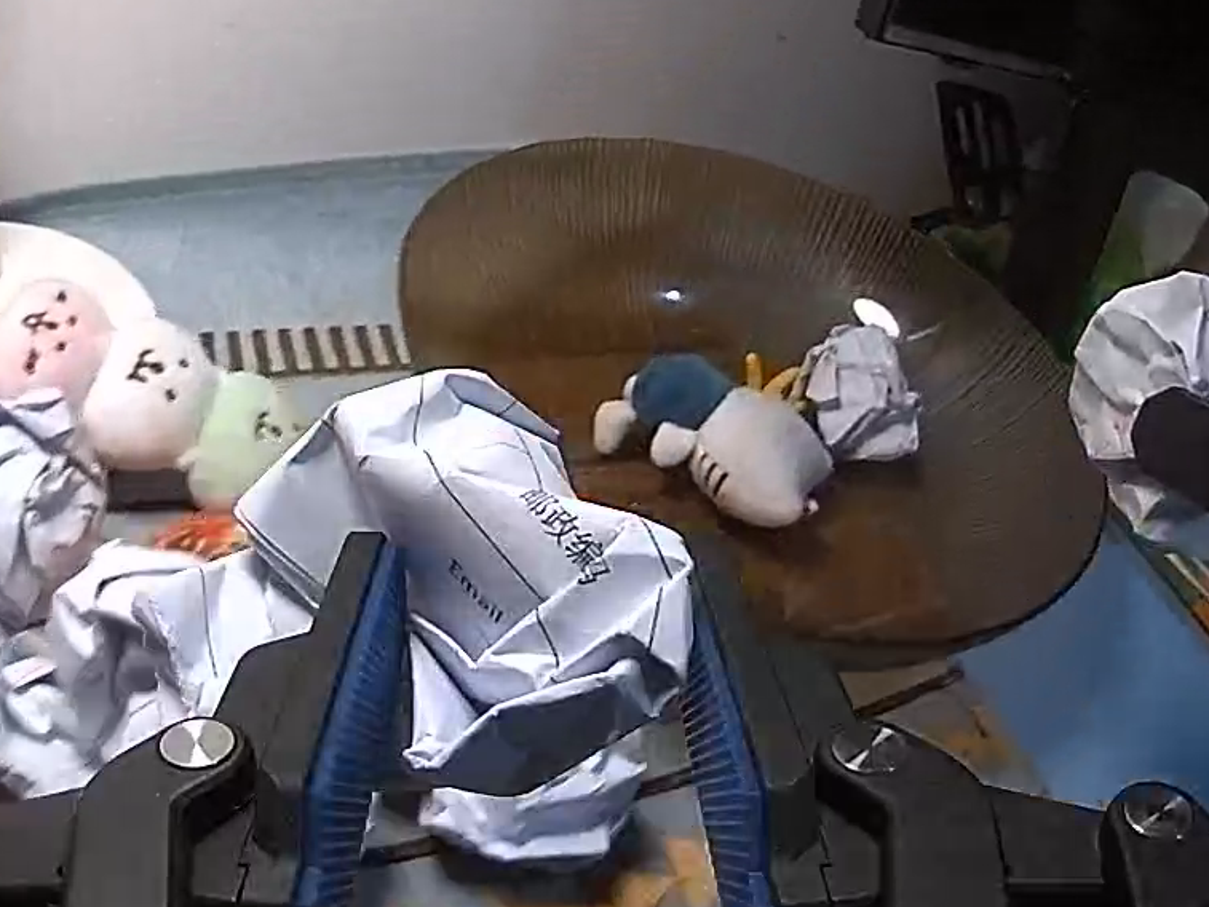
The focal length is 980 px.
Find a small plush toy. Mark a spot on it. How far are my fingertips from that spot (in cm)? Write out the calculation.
Where the fingertips would meet: at (526, 565), depth ≈ 13.1 cm
Small plush toy: at (746, 449), depth ≈ 33.2 cm
Ahead = object depth - fingertip depth = 33.2 - 13.1 = 20.1 cm
Right of the fingertips ≈ 7.6 cm
Down from the fingertips ≈ 1.4 cm
Distance = √(ahead² + right² + down²) = √(20.1² + 7.6² + 1.4²) = 21.5 cm
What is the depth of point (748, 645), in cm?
9.4
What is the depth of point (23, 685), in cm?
15.5
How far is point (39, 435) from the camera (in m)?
0.24
